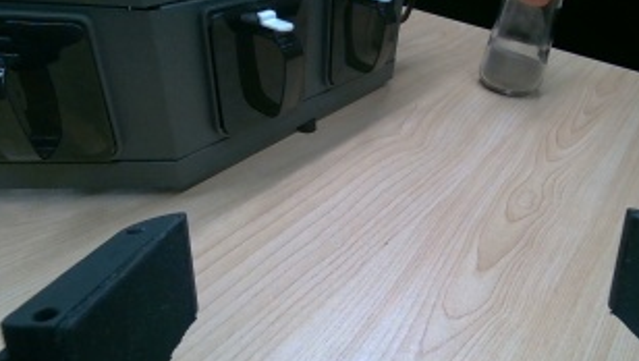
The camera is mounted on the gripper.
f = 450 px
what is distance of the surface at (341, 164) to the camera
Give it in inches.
13 in

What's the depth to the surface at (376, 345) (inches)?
8 in

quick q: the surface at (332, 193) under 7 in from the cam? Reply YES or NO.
NO

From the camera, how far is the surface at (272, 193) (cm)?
30 cm

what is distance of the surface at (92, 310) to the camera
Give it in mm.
63 mm

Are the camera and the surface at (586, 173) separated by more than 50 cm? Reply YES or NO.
NO

